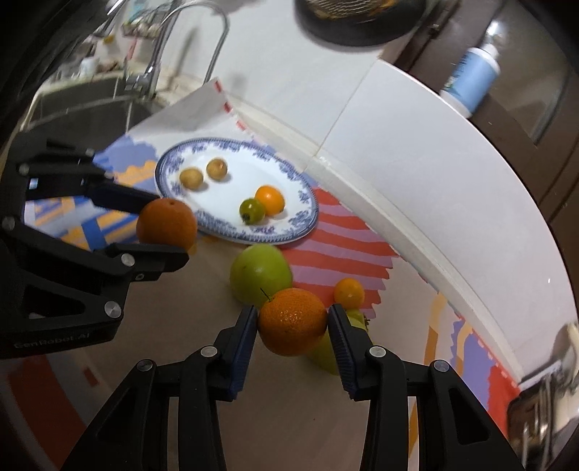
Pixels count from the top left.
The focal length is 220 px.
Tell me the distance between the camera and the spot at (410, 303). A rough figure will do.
~28 centimetres
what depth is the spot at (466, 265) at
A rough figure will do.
~29 centimetres
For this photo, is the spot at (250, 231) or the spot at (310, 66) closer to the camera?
The spot at (250, 231)
